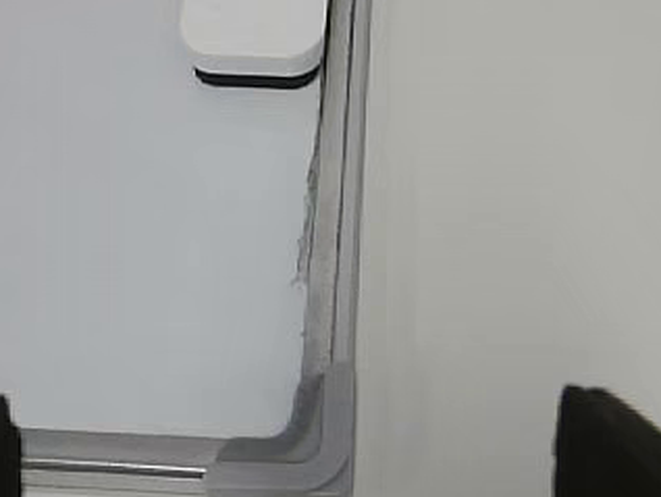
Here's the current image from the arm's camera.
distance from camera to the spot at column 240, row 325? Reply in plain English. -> 38.7 centimetres or so.
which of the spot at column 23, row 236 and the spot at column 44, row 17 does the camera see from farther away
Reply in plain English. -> The spot at column 44, row 17 sits farther back.
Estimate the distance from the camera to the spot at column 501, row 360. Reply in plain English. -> Depth: 38.6 centimetres.
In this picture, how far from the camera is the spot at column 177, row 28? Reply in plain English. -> Maybe 48.5 centimetres.
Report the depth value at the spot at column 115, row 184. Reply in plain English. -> Somewhere near 43.1 centimetres.
